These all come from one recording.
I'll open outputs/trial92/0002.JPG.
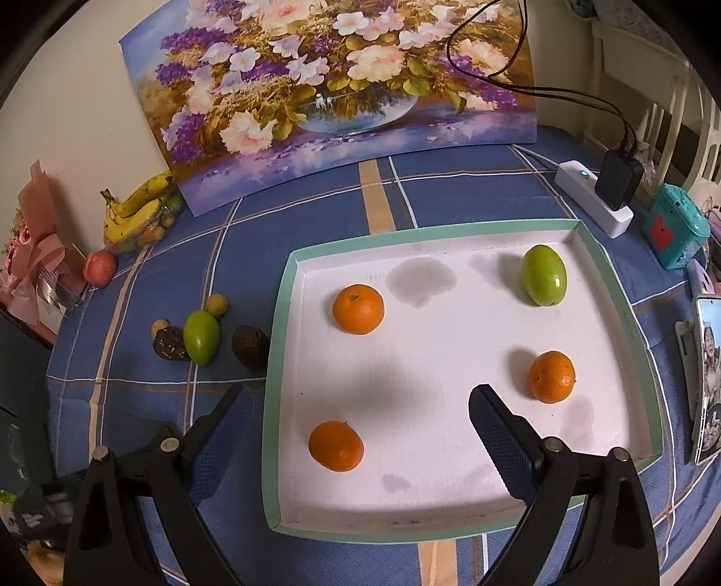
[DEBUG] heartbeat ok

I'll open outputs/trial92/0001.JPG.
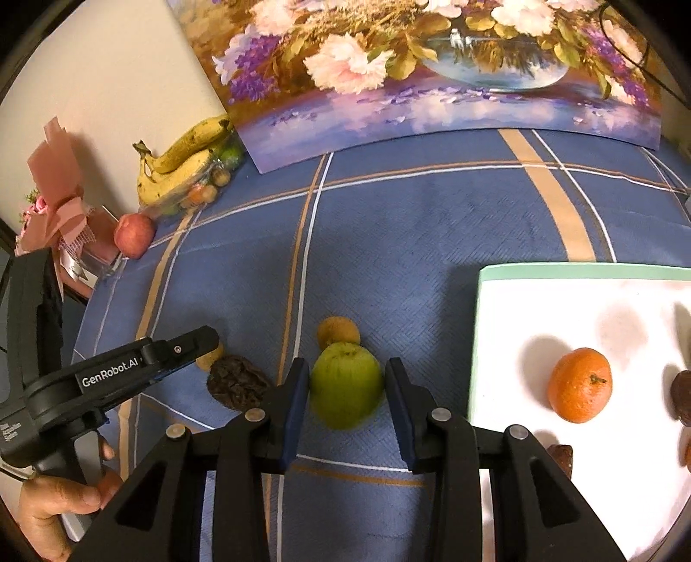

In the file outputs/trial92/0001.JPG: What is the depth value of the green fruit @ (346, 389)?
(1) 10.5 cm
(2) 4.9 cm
1
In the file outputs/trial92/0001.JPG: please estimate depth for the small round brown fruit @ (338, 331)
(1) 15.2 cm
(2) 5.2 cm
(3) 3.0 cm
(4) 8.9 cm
1
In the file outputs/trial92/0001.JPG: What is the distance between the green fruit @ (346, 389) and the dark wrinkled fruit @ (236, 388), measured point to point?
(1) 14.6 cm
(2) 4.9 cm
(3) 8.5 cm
3
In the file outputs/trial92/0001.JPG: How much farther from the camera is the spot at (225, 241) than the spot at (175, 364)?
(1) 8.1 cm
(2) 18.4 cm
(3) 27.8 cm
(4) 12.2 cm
4
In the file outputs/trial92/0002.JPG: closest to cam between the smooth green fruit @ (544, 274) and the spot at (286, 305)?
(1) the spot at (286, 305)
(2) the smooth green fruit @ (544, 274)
2
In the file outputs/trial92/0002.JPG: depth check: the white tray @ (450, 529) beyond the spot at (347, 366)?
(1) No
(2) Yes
1
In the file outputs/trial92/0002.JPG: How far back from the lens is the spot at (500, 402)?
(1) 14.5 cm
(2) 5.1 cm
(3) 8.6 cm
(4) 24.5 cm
3
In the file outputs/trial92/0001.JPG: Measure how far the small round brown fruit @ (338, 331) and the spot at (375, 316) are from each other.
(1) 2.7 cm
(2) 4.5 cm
1
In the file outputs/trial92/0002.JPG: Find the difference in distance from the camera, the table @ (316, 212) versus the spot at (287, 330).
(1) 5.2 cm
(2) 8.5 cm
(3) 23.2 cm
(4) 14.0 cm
2
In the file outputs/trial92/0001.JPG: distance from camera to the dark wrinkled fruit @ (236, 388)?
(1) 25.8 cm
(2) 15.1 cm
2
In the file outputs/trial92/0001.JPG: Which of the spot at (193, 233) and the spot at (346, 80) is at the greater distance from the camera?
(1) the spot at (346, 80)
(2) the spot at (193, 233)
2
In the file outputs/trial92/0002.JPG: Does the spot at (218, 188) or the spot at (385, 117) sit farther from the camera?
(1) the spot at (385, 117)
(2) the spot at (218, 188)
2
